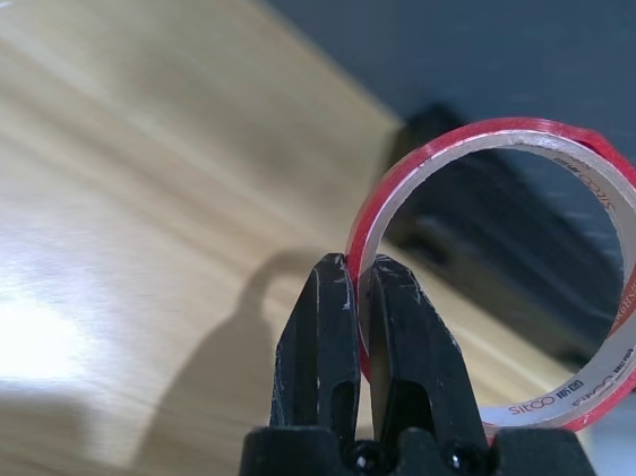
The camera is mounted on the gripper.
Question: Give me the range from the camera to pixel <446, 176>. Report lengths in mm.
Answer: 215

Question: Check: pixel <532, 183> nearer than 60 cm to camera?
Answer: Yes.

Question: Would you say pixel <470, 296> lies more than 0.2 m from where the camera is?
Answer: Yes.

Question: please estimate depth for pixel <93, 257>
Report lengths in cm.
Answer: 14.3

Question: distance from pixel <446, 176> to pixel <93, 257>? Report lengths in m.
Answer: 0.156

